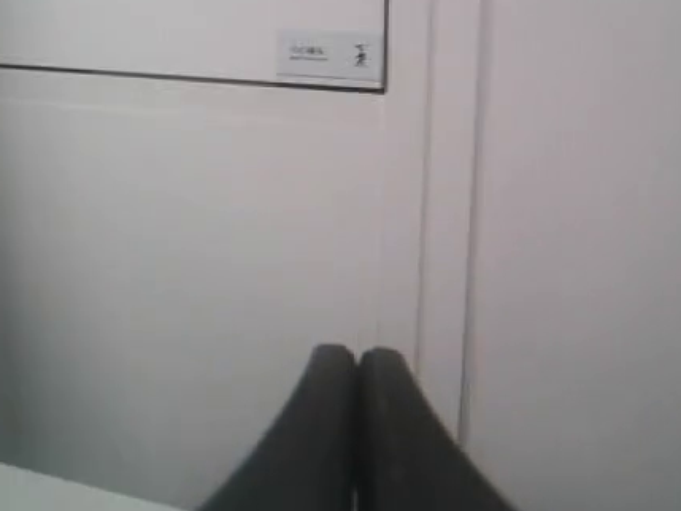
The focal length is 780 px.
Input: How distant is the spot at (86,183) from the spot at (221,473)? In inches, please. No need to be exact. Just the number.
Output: 20
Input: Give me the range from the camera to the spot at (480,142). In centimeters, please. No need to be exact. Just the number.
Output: 103
